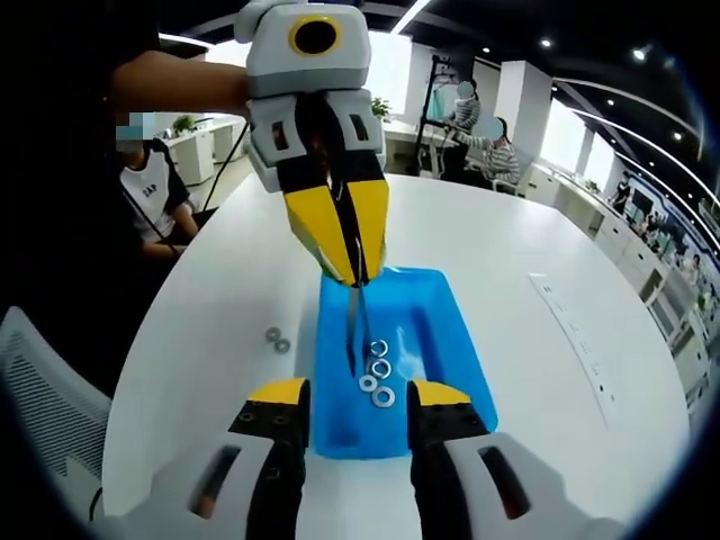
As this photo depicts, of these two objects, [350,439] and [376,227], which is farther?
[350,439]

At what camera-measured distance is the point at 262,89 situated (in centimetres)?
10.1

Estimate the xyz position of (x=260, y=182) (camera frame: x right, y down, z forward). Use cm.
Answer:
(-25.5, -23.3, 53.3)

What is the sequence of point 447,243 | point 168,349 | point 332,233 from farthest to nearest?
point 447,243 → point 168,349 → point 332,233

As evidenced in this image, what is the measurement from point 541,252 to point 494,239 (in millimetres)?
135

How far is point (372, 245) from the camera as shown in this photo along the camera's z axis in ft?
0.342

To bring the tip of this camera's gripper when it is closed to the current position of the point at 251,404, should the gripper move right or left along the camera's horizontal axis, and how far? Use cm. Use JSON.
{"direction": "left", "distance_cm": 4.8}

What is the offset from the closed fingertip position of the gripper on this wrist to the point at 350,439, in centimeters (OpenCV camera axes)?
(-1.2, 6.5, 2.7)

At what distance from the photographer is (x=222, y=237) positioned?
339 mm

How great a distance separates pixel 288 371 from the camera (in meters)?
0.194

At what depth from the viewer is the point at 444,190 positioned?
2.002 ft

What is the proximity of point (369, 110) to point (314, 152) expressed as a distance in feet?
0.171

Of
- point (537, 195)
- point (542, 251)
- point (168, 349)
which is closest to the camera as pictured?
point (168, 349)

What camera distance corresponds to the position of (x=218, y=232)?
0.351 metres

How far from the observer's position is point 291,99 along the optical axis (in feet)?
0.374

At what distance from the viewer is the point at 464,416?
0.235 feet

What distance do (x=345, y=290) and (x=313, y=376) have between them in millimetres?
91

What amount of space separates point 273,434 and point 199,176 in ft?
11.398

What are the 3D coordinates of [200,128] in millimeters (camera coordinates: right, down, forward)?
(-2527, -2306, 2587)

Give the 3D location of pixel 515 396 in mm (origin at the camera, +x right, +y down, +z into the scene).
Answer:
(158, 125, 183)

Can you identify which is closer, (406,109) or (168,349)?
(168,349)

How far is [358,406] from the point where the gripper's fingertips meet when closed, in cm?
6.8

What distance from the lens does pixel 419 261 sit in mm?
338

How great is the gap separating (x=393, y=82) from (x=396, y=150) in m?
1.847

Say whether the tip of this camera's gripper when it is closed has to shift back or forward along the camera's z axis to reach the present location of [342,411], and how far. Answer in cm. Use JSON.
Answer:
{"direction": "forward", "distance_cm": 4.5}

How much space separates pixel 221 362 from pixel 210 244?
0.714 feet

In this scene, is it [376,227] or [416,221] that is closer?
[376,227]
